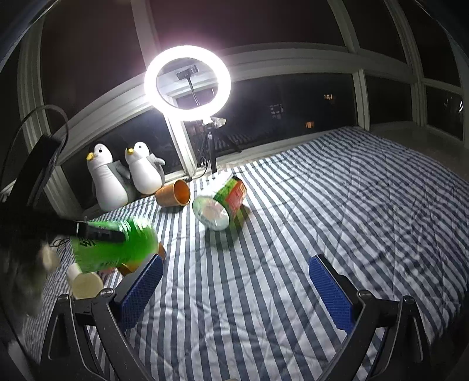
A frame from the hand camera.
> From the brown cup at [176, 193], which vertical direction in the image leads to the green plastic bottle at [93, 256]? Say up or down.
down
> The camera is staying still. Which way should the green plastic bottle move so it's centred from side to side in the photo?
right
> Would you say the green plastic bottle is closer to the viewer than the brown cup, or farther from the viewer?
closer
